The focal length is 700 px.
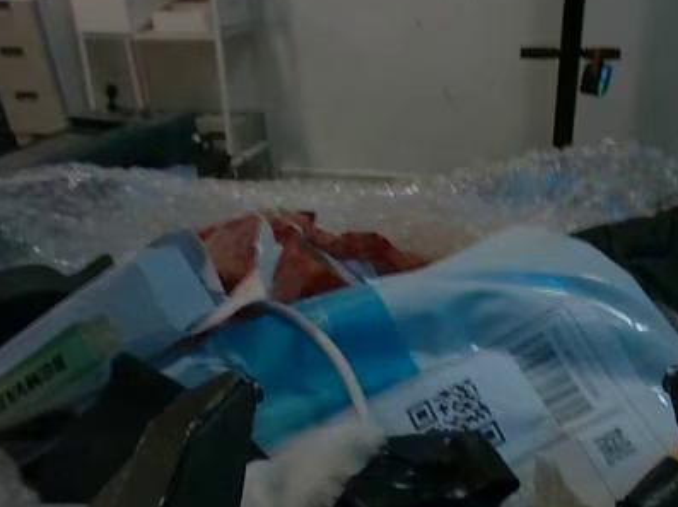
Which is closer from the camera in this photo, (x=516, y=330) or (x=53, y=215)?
(x=516, y=330)

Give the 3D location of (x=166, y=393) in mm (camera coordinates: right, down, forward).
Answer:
(-48, 40, 203)

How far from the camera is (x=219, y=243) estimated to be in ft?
0.89

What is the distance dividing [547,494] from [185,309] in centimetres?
11.8

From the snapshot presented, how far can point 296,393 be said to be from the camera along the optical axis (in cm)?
21.1

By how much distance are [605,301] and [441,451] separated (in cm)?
9.3

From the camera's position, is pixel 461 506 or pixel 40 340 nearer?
pixel 461 506

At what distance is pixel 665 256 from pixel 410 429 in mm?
151

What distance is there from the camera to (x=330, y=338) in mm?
216

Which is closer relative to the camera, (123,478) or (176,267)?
(123,478)

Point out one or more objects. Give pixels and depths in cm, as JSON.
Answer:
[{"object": "bag", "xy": [513, 374], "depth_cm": 21.2}]

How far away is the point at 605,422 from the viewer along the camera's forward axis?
0.20m

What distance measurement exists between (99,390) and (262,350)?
49mm

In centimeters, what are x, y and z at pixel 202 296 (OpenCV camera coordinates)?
(-4.2, 1.3, 22.2)

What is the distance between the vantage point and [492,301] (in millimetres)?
222

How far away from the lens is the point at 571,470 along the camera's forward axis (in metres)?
0.19

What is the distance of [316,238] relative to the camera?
0.928 ft

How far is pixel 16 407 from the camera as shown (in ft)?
0.73
